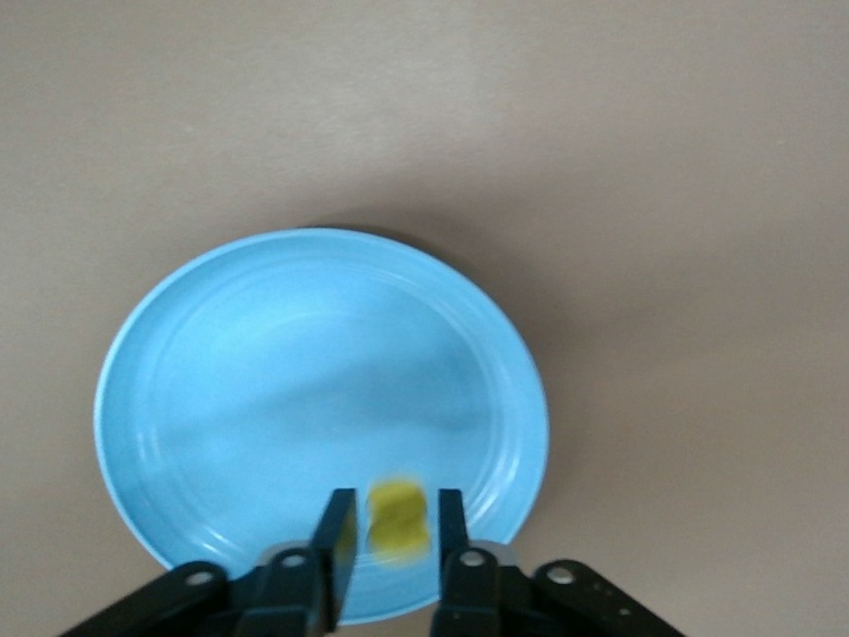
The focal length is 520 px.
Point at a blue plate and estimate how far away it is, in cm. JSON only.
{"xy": [238, 385], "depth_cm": 23.3}
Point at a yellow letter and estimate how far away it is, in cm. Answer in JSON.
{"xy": [397, 518], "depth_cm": 22.0}
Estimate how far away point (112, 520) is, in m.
0.257
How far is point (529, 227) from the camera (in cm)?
22.5
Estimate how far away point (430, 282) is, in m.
0.212
